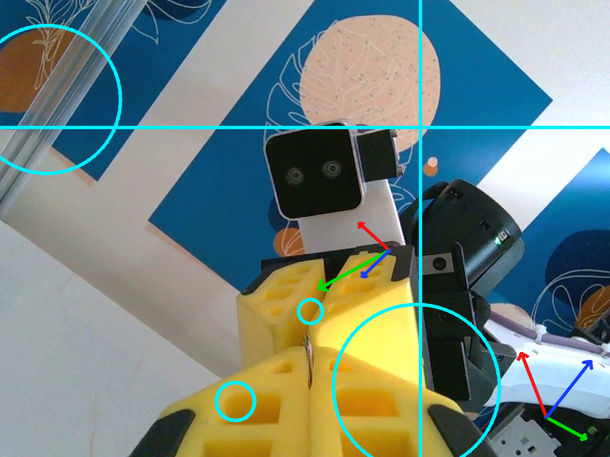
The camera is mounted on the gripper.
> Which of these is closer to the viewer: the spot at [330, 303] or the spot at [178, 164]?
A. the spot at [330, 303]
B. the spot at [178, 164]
A. the spot at [330, 303]
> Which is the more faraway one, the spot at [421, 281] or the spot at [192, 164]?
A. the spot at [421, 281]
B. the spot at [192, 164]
B. the spot at [192, 164]
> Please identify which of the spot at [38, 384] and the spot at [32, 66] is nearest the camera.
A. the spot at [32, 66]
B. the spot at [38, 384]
B. the spot at [38, 384]
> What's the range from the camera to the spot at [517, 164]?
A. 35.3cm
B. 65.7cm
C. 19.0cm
B. 65.7cm
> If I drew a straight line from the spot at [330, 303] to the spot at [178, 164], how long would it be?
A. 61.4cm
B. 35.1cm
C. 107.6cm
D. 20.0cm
A. 61.4cm
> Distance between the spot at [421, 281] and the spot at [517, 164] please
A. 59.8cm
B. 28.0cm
A. 59.8cm
